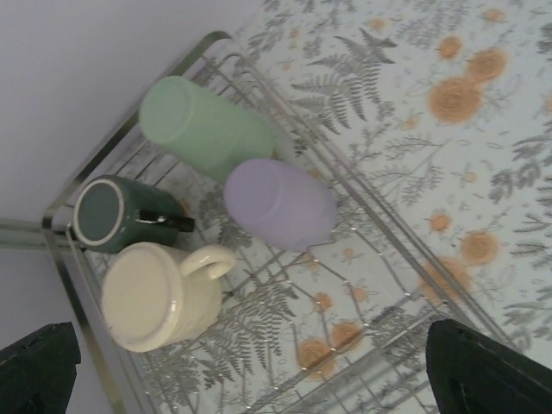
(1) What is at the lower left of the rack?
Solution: It is a cream-coloured mug with a handle.
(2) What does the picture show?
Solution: Several cups and mugs sit upside down in a metal wire rack on a surface with a floral and leaf pattern.
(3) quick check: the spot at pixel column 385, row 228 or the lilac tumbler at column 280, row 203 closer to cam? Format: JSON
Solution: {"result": "lilac tumbler at column 280, row 203"}
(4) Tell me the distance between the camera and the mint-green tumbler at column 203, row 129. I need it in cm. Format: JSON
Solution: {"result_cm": 31.3}
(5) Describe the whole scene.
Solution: A metal wire rack stands on a pale surface printed with grey leaves and orange flowers. Four cups in green, purple, dark green and cream are grouped at one end of it, while the rest of the rack is empty. Dark gripper tips show at the lower corners, and a plain pale wall is at the upper left.
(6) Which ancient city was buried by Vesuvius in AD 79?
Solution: Pompeii was buried by the eruption of Vesuvius in AD 79.
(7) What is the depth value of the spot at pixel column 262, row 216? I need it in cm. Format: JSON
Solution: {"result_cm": 28.5}
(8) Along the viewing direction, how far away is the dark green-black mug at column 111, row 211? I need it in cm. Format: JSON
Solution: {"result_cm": 37.0}
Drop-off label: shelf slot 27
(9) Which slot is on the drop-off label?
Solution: The label says shelf slot 27.
